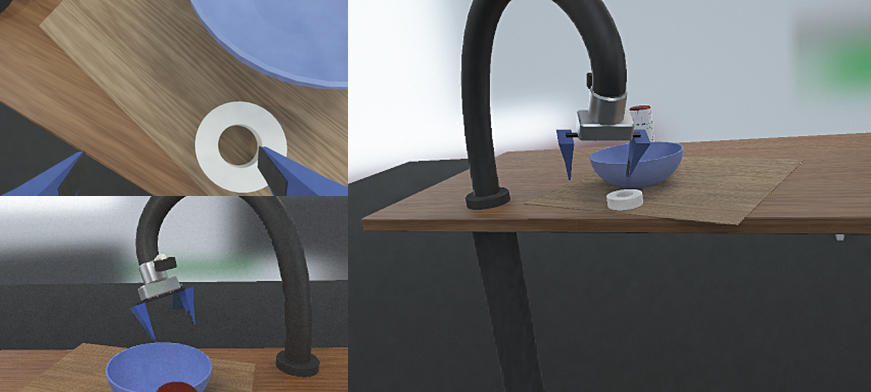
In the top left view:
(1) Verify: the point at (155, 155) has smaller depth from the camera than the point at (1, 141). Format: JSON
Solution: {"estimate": true}
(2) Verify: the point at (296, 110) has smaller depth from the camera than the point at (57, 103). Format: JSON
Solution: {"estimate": true}
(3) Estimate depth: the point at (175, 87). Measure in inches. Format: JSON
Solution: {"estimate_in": 8.6}
